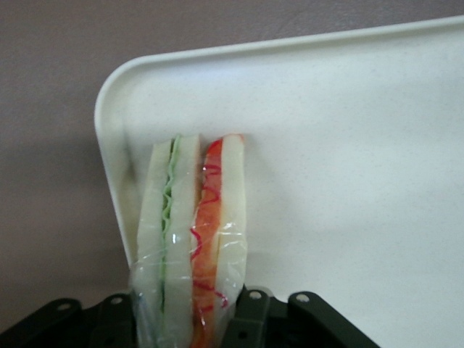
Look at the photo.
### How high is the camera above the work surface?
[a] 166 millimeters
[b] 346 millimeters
[a]

